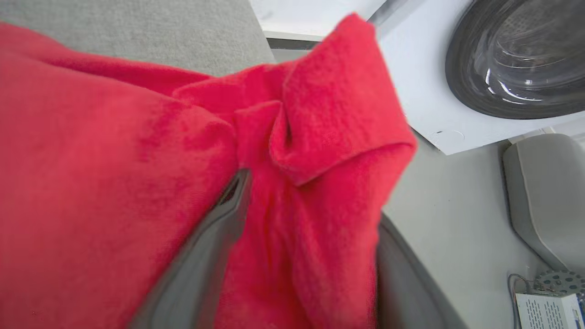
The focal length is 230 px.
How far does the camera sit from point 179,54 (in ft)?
0.422

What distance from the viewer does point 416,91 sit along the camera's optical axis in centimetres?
58.7

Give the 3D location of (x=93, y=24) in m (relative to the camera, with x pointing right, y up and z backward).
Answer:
(-0.100, 0.069, -0.107)

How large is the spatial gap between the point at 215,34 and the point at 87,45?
0.073 metres

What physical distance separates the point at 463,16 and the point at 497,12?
0.227ft

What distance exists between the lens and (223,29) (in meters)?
0.156

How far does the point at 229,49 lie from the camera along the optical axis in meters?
0.152

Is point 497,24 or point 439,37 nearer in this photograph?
point 497,24

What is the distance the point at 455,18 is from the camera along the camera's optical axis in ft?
1.614

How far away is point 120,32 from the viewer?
11.4cm

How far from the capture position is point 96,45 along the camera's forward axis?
105 millimetres

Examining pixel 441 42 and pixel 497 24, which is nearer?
pixel 497 24

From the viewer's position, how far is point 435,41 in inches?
20.57

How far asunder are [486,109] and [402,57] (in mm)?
248

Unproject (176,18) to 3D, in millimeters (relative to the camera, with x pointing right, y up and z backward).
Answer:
(-72, 90, -136)

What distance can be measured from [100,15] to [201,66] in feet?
0.178
